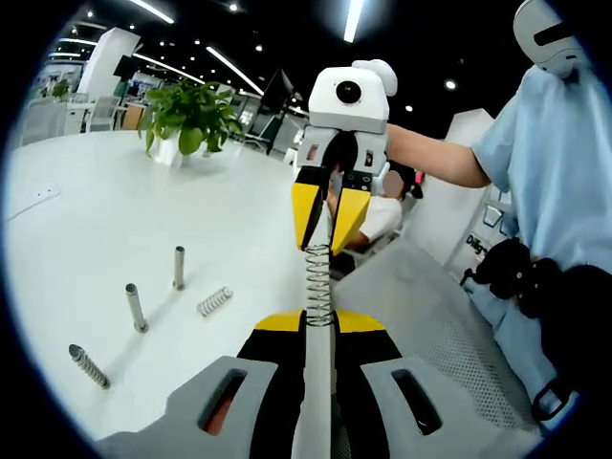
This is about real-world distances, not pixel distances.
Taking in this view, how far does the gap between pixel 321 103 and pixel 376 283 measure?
0.250 meters

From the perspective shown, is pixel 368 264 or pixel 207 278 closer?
pixel 207 278

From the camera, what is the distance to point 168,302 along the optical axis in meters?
0.170

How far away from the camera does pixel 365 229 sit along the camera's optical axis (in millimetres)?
971

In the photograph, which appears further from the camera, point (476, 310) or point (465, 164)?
point (465, 164)

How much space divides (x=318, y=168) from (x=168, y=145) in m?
0.593

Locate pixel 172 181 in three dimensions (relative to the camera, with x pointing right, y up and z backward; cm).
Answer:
(-37.7, 11.2, -43.3)

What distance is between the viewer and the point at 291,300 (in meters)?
0.276

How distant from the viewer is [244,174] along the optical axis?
2.596 feet

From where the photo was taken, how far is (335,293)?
1.097ft

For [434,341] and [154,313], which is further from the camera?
[434,341]

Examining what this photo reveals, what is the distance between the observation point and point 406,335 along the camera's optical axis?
0.668 feet

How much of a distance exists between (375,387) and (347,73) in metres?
0.207

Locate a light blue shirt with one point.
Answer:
[545, 163]

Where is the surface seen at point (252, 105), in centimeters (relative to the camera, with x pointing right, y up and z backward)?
(-183.5, 348.4, -507.6)

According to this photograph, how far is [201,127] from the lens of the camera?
48.5cm

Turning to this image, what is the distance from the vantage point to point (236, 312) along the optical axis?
8.39 inches

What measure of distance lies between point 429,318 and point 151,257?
36.9 centimetres

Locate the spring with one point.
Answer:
(317, 281)
